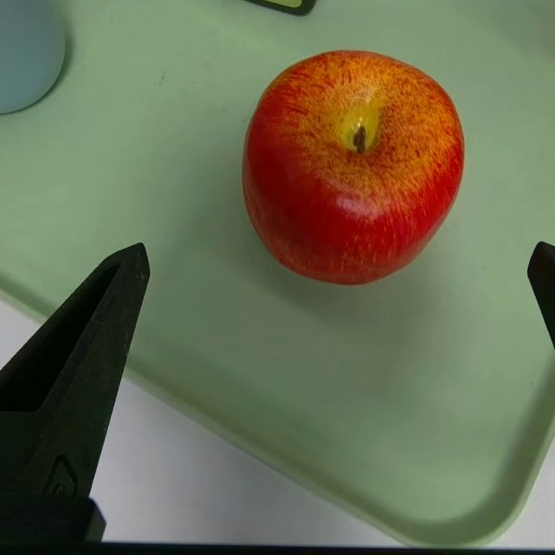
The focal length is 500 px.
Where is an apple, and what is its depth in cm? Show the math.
Location: (353, 156)
Endpoints: (322, 280), (379, 54)
Size in the image = √((379 - 322)² + (280 - 54)²) = 233 px
Real size ≈ 7.7 cm
Depth = focal length × real size / size in the image = 500 × 7.7 / 233 = 16.5 cm
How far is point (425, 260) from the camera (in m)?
0.213
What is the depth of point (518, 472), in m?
0.190
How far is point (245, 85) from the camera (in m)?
0.234
